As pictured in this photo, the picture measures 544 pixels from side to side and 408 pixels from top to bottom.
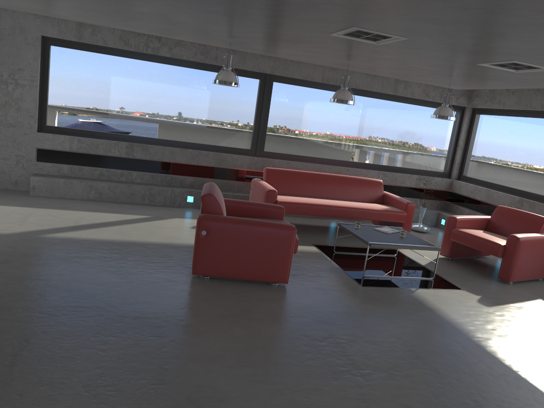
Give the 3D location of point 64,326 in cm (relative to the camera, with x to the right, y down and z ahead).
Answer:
(-157, 93, 356)

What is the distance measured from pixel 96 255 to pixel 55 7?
116 inches

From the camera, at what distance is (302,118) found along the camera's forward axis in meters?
8.82

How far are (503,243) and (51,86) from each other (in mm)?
7220

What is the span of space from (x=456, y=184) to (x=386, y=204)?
7.32ft

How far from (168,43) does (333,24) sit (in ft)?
14.2

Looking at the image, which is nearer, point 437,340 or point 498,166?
point 437,340

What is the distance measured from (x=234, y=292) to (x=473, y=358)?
2233 mm

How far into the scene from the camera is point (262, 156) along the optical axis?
871 centimetres

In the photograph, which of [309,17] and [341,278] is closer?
[309,17]

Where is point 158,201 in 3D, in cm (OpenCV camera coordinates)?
(-192, -5, 798)

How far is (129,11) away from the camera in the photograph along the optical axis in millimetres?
5113

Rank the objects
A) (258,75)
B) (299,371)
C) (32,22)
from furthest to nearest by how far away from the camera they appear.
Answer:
(258,75) > (32,22) > (299,371)

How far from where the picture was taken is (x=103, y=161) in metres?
7.90

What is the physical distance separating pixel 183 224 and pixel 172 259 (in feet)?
5.38

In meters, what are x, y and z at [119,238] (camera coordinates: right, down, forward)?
(-1.90, 0.43, 5.87)

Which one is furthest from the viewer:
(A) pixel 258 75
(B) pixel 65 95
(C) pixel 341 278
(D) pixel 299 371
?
(A) pixel 258 75

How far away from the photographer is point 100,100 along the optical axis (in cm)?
782

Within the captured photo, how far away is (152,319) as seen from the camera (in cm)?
388

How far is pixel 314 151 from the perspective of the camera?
9033 millimetres

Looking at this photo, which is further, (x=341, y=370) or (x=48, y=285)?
(x=48, y=285)

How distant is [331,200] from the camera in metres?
7.86

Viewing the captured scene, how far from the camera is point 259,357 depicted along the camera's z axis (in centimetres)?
352
